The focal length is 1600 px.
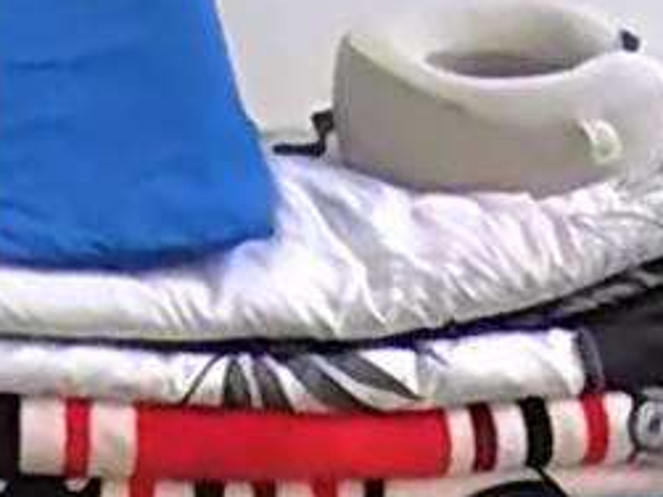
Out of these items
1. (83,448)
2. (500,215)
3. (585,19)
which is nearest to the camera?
(83,448)

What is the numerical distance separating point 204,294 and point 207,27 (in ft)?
1.014

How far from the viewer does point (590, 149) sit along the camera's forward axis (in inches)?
46.04

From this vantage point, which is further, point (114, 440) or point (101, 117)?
point (101, 117)

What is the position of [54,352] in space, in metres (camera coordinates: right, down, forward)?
(-0.180, 0.068, 1.026)

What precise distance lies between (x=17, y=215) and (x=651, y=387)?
447 millimetres

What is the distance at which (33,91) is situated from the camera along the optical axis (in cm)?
116.8

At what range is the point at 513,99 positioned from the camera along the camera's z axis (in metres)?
1.193

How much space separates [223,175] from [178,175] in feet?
0.108

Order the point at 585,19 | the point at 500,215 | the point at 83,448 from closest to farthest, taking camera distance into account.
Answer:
the point at 83,448 < the point at 500,215 < the point at 585,19

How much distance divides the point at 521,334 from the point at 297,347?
0.154m

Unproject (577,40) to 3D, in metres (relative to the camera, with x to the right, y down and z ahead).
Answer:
(0.190, -0.161, 1.279)

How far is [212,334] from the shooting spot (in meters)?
1.052

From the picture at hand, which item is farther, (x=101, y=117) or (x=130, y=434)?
(x=101, y=117)

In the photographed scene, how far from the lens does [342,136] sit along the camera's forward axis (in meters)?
1.266

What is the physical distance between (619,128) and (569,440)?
250 millimetres

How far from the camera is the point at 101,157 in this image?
1.122 m

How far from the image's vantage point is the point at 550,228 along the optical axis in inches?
43.93

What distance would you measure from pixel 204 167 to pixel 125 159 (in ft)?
0.189

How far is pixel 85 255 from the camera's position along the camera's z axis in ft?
3.455

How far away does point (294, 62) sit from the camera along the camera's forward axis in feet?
6.715

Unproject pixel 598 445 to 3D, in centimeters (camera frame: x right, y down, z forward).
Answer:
(18.2, 13.5, 111.1)

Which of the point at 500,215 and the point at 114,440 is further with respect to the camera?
the point at 500,215
